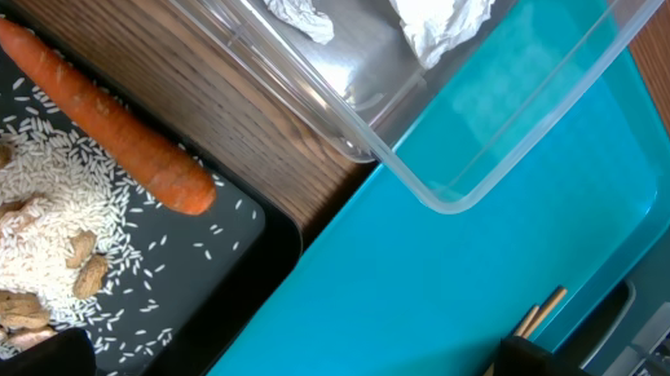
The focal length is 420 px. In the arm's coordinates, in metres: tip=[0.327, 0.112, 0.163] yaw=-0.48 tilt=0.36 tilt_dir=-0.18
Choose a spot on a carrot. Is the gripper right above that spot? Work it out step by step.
Carrot: pixel (157, 163)
Going straight down, the gripper lands at: (202, 179)
Gap right in the picture: about -0.021 m
Gap up in the picture: about 0.010 m
Picture right, in the arm's axes = (cos(yaw), sin(yaw)) = (cos(-0.48), sin(-0.48)) = (0.887, -0.462)
Picture up, in the arm's axes = (-sin(yaw), cos(yaw)) = (0.462, 0.887)
Move = gap right * picture right + gap up * picture up = -0.021 * (0.887, -0.462) + 0.010 * (0.462, 0.887) = (-0.014, 0.019) m
Goal = tip + move = (0.327, 0.112) + (-0.014, 0.019) = (0.313, 0.131) m
Distance to move = sqrt((-0.014)^2 + 0.019^2) = 0.024 m
Lined up (within 0.02 m)? 0.024 >= 0.02, so no
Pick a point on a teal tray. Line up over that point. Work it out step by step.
Teal tray: pixel (355, 358)
Going straight down, the gripper lands at: (202, 179)
Gap right in the picture: about 0.115 m
Gap up in the picture: about -0.171 m
Picture right, in the arm's axes = (cos(yaw), sin(yaw)) = (cos(-0.48), sin(-0.48)) = (0.887, -0.462)
Picture up, in the arm's axes = (-sin(yaw), cos(yaw)) = (0.462, 0.887)
Move = gap right * picture right + gap up * picture up = 0.115 * (0.887, -0.462) + (-0.171) * (0.462, 0.887) = (0.023, -0.205) m
Goal = tip + move = (0.327, 0.112) + (0.023, -0.205) = (0.350, -0.093) m
Distance to move = sqrt(0.023^2 + (-0.205)^2) = 0.206 m
Lined up before the move (within 0.02 m)? 0.206 >= 0.02, so no
